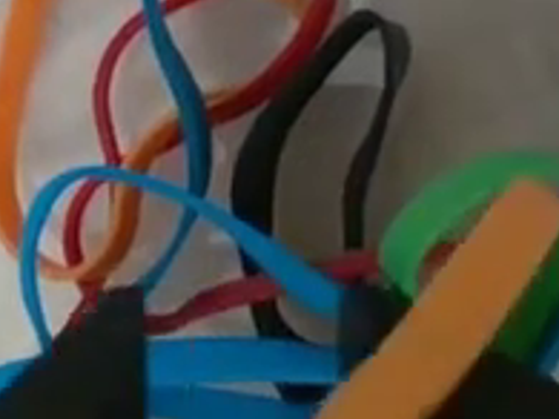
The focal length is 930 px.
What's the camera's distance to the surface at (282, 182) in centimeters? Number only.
16.0
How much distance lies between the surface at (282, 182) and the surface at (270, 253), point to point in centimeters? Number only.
3.4
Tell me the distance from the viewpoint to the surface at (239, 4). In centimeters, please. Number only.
15.5
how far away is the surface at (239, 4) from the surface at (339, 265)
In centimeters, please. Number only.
4.7
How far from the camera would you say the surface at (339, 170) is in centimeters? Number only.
15.8
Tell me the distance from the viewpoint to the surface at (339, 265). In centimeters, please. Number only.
14.0
